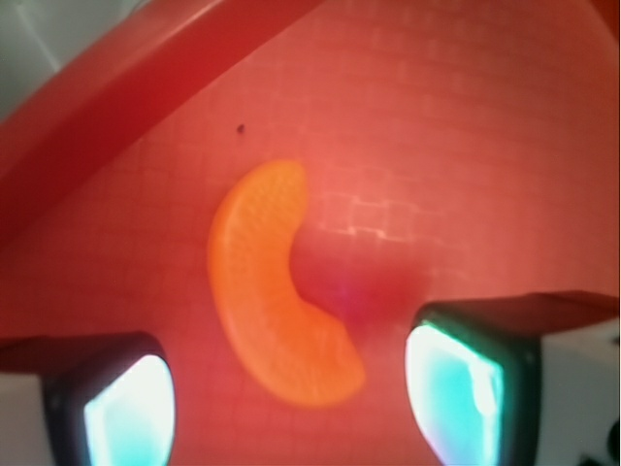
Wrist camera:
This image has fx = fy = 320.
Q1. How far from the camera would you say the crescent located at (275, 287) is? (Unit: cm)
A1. 8.4

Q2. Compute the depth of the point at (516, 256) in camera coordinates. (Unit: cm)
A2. 9.6

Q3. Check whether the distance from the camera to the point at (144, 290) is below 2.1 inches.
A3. no

